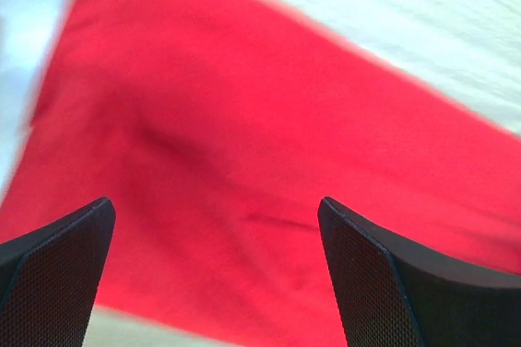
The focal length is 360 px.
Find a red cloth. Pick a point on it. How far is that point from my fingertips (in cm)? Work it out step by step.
Where the fingertips would meet: at (213, 205), depth ≈ 14.9 cm
Red cloth: at (195, 105), depth ≈ 21.0 cm
Forward = object depth - fingertip depth = 21.0 - 14.9 = 6.1 cm
Right of the fingertips ≈ -1.4 cm
Down from the fingertips ≈ -5.1 cm
Straight-line distance = √(forward² + right² + down²) = √(6.1² + (-1.4)² + (-5.1)²) = 8.1 cm
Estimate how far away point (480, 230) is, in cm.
27.7
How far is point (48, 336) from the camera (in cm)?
9.6
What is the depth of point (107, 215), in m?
0.14
